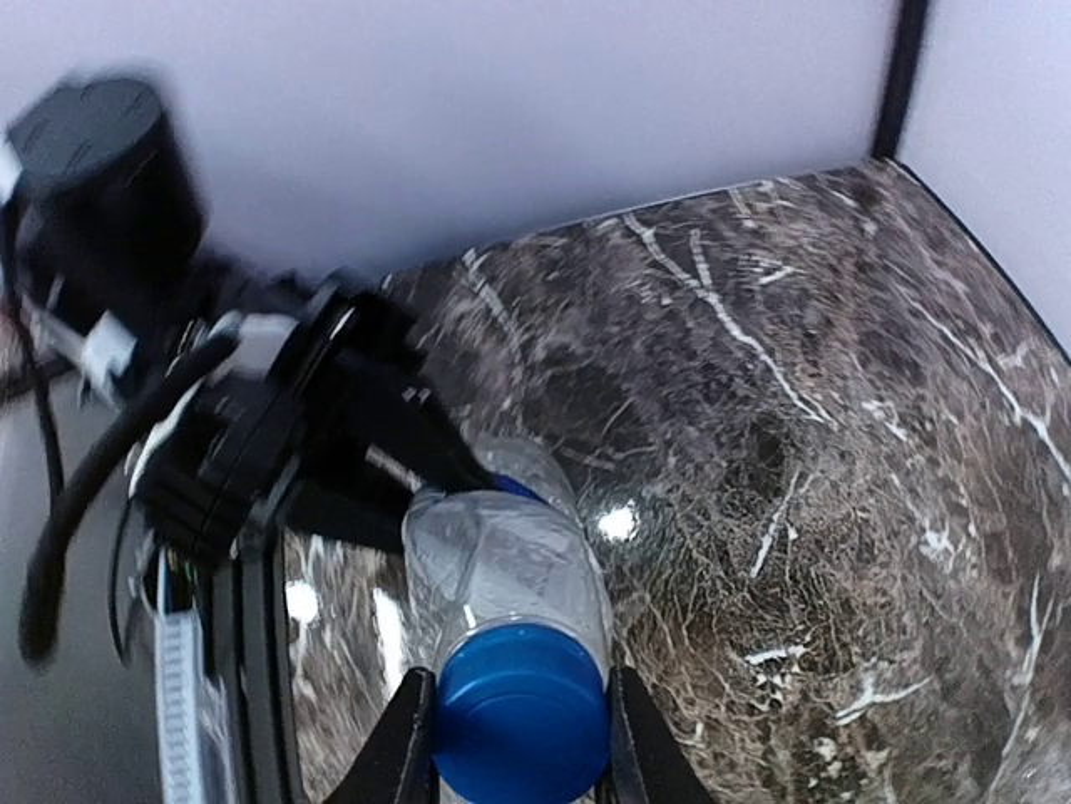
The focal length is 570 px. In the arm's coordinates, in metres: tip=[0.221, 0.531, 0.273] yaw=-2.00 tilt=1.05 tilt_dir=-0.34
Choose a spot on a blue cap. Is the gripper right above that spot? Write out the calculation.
Blue cap: at (522, 719)
Going straight down, the gripper lands at: (521, 694)
Offset right in the picture: about 0.002 m
Offset up in the picture: about -0.006 m
Picture right, in the arm's axes = (cos(yaw), sin(yaw)) = (cos(-2.00), sin(-2.00)) = (-0.416, -0.909)
Picture up, in the arm's axes = (-sin(yaw), cos(yaw)) = (0.909, -0.416)
Move = offset right * picture right + offset up * picture up = 0.002 * (-0.416, -0.909) + (-0.006) * (0.909, -0.416) = (-0.006, 0.001) m
Goal = tip + move = (0.221, 0.531) + (-0.006, 0.001) = (0.215, 0.532) m
Distance to move = sqrt((-0.006)^2 + 0.001^2) = 0.006 m
Lined up (within 0.02 m)? 0.006 < 0.02, so yes
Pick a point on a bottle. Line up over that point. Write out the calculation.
Bottle: at (507, 593)
Going straight down, the gripper lands at: (521, 694)
Offset right in the picture: about -0.005 m
Offset up in the picture: about 0.023 m
Picture right, in the arm's axes = (cos(yaw), sin(yaw)) = (cos(-2.00), sin(-2.00)) = (-0.416, -0.909)
Picture up, in the arm's axes = (-sin(yaw), cos(yaw)) = (0.909, -0.416)
Move = offset right * picture right + offset up * picture up = -0.005 * (-0.416, -0.909) + 0.023 * (0.909, -0.416) = (0.023, -0.005) m
Goal = tip + move = (0.221, 0.531) + (0.023, -0.005) = (0.244, 0.526) m
Distance to move = sqrt(0.023^2 + (-0.005)^2) = 0.024 m
Already lined up (within 0.02 m)? 0.024 >= 0.02, so no
